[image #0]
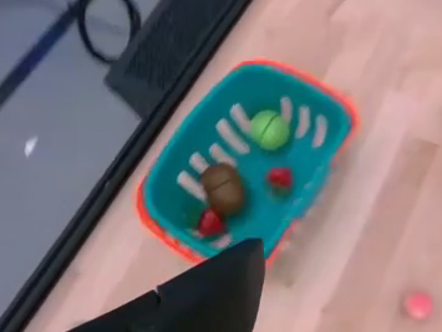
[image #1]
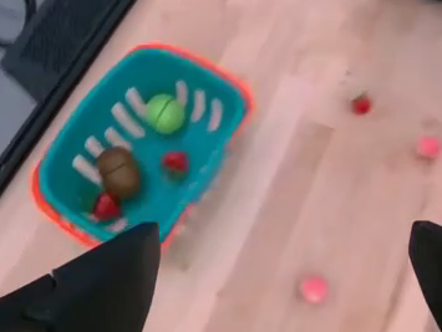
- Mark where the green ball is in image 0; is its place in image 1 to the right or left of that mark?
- Left.
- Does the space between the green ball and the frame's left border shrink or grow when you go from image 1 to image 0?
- Grow.
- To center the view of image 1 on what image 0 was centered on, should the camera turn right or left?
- Left.
